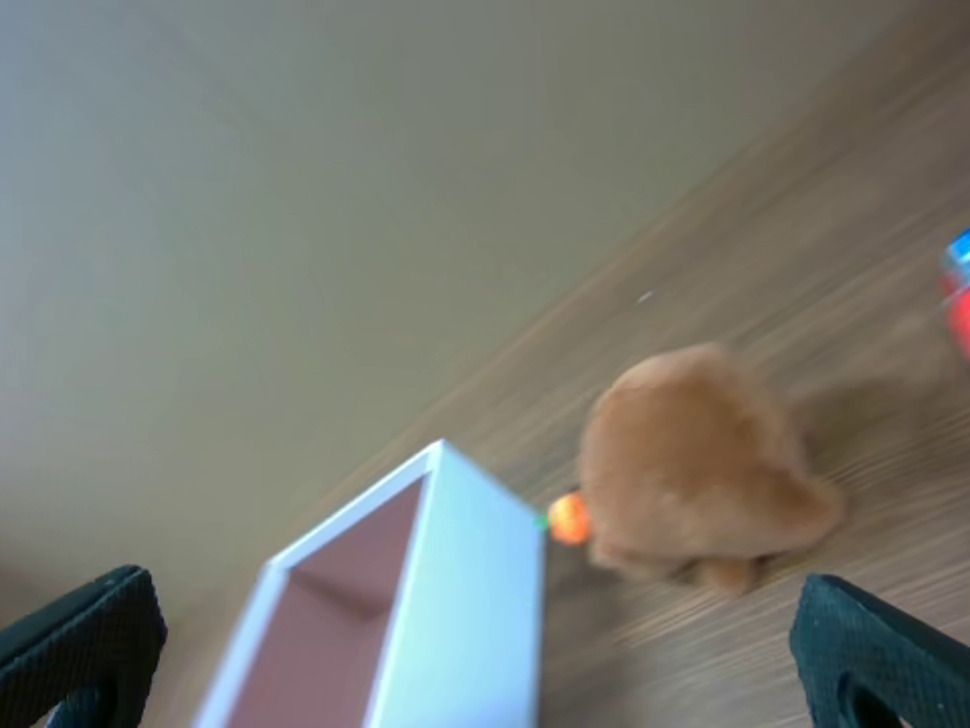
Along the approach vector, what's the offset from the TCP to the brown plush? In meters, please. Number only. 0.137
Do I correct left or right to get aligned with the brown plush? right
